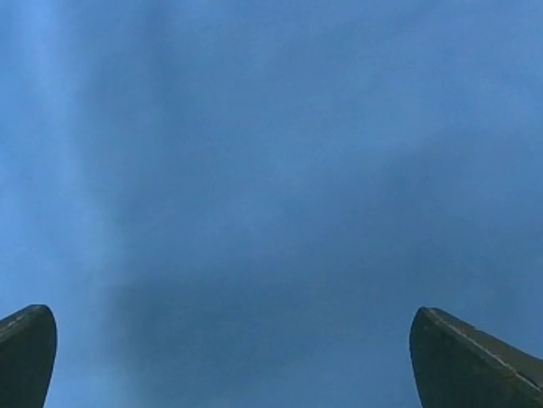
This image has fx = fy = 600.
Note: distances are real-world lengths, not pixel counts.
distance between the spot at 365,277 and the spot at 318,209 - 1.1 inches
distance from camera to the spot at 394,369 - 7.6 inches
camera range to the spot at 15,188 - 7.3 inches
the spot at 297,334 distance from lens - 7.6 inches
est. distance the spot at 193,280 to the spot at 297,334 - 1.5 inches
